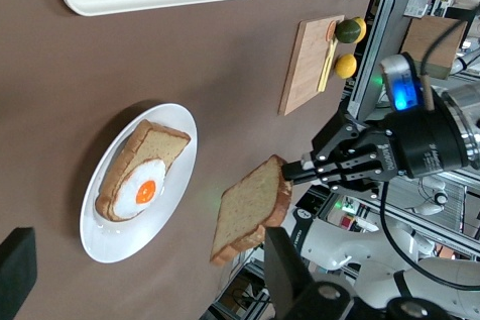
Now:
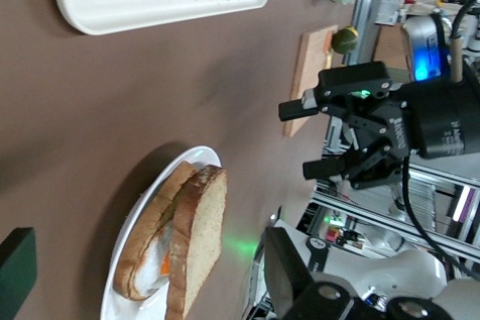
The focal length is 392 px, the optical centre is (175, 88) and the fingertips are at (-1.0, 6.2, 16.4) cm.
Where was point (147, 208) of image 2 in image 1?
[116, 158]
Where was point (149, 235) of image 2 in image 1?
[119, 179]
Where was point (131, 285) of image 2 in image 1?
[111, 213]
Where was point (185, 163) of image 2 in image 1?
[144, 121]
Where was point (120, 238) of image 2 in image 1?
[98, 177]
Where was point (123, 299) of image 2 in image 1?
[106, 221]
